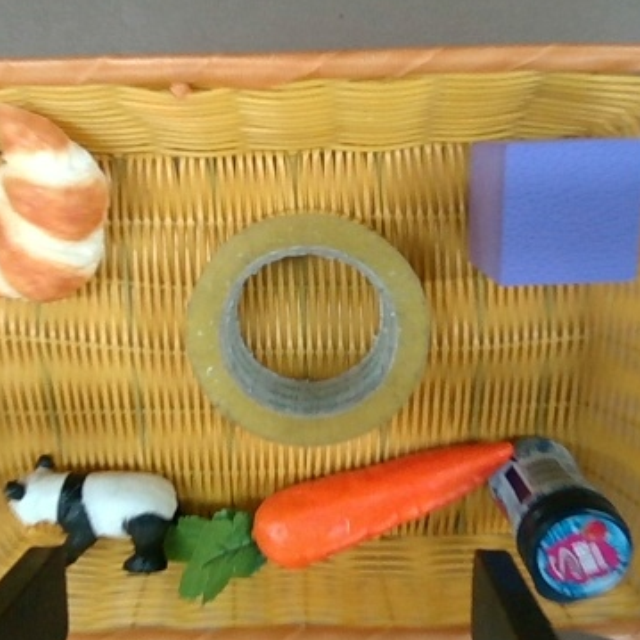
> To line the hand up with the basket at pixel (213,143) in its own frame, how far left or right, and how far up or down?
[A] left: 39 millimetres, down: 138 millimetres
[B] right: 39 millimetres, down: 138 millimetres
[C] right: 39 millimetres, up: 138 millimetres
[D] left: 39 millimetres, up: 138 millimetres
D
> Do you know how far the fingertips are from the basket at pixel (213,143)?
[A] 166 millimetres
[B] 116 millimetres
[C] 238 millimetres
C
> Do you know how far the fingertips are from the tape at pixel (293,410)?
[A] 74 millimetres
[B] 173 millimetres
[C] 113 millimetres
B
